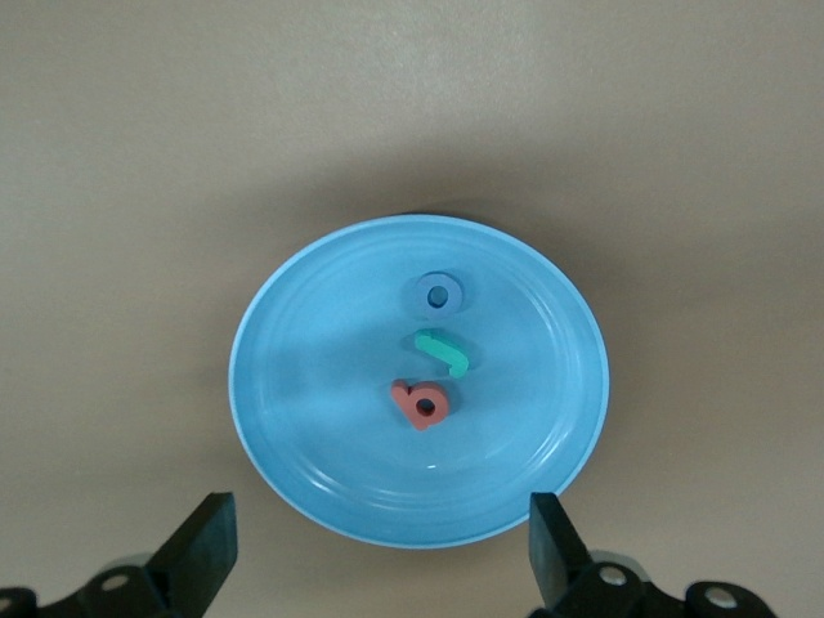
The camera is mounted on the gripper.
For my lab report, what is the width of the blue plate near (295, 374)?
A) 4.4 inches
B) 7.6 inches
B
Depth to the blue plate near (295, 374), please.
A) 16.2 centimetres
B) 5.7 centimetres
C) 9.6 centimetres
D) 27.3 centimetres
D
